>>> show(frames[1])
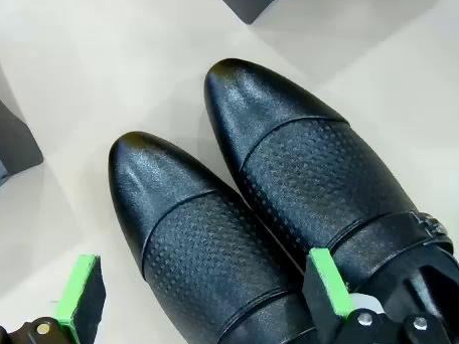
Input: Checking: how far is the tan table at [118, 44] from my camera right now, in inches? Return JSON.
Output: {"answer_in": 10.5}
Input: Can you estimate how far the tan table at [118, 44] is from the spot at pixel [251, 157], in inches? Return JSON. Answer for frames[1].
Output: {"answer_in": 5.8}
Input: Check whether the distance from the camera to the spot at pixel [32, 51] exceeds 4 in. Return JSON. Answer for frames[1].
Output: {"answer": true}
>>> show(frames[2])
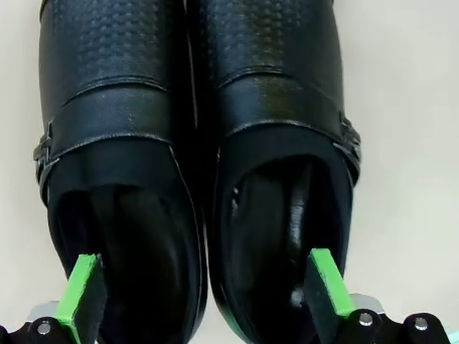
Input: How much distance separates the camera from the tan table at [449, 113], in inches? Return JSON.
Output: {"answer_in": 9.5}
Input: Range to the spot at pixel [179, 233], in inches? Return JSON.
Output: {"answer_in": 5.5}
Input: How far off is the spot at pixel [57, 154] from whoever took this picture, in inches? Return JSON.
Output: {"answer_in": 5.3}
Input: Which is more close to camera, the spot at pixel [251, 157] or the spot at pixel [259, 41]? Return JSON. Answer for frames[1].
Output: {"answer": "spot at pixel [251, 157]"}
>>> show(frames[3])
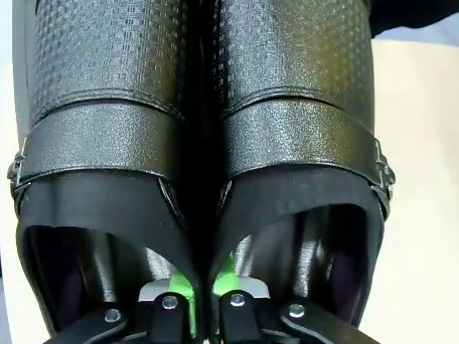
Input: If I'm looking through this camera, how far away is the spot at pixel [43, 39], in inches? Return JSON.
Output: {"answer_in": 4.6}
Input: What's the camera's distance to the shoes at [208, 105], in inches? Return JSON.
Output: {"answer_in": 5.3}
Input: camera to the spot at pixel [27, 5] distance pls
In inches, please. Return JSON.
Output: {"answer_in": 7.1}
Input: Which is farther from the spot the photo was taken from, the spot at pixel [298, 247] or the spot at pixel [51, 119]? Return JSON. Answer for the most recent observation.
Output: {"answer": "spot at pixel [298, 247]"}
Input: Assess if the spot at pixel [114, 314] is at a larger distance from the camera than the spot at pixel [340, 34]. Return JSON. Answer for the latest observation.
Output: {"answer": false}
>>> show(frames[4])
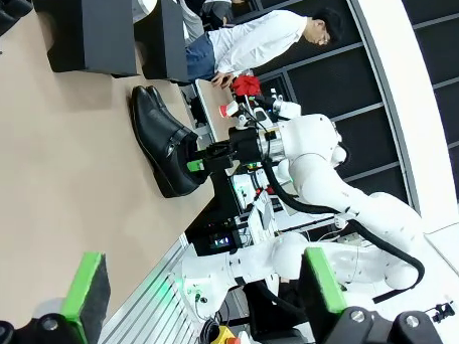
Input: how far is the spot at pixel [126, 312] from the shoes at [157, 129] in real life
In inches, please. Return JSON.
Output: {"answer_in": 16.5}
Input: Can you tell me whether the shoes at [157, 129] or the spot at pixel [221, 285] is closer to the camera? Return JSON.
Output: {"answer": "shoes at [157, 129]"}
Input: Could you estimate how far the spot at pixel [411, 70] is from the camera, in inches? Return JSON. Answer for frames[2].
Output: {"answer_in": 9.1}
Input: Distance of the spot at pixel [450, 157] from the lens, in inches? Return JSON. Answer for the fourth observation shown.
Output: {"answer_in": 164.1}
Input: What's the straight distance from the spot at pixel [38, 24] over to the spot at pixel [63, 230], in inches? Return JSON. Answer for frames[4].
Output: {"answer_in": 13.4}
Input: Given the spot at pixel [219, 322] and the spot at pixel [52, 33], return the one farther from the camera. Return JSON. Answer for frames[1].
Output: {"answer": "spot at pixel [52, 33]"}
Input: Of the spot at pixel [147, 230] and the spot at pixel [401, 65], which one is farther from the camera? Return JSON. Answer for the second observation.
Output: {"answer": "spot at pixel [401, 65]"}
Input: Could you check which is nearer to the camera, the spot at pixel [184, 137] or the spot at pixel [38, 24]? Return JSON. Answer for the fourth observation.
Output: {"answer": "spot at pixel [38, 24]"}
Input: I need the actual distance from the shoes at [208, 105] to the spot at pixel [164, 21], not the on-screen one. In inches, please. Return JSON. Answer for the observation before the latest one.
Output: {"answer_in": 1.4}
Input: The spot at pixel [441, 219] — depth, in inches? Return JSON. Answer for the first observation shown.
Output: {"answer_in": 9.7}
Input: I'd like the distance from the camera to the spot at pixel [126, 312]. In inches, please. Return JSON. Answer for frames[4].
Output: {"answer_in": 30.0}
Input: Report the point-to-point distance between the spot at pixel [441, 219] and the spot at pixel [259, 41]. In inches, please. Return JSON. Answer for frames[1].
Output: {"answer_in": 7.6}
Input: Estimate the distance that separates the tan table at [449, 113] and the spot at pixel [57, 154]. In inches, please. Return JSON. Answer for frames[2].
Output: {"answer_in": 10.4}
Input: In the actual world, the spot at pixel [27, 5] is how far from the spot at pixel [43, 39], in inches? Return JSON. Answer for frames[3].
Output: {"answer_in": 3.8}
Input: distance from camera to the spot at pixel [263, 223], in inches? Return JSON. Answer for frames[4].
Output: {"answer_in": 104.4}
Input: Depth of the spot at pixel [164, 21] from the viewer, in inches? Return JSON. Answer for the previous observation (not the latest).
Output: {"answer_in": 4.7}
